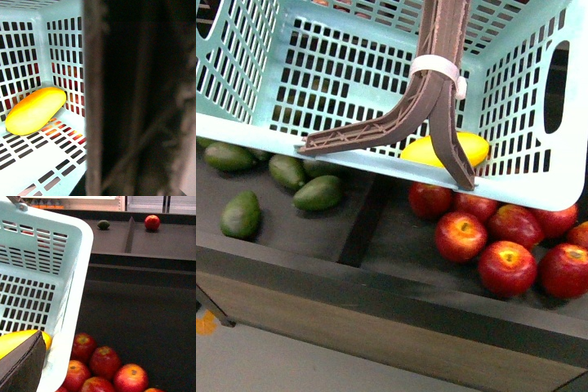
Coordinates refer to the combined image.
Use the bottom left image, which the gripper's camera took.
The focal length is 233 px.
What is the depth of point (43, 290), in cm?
52.4
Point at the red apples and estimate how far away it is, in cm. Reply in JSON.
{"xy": [104, 362], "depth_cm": 53.4}
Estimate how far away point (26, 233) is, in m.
0.43
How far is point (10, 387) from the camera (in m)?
0.07
